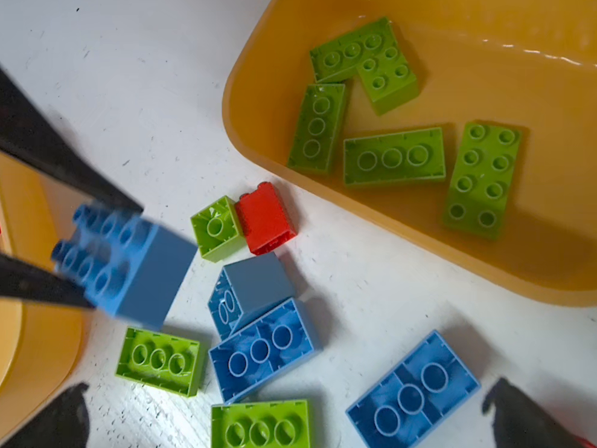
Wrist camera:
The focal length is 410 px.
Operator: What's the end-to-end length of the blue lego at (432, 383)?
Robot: 6.3 centimetres
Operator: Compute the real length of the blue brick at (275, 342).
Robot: 6.5 centimetres
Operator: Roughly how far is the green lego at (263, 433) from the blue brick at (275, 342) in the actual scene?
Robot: 5.2 centimetres
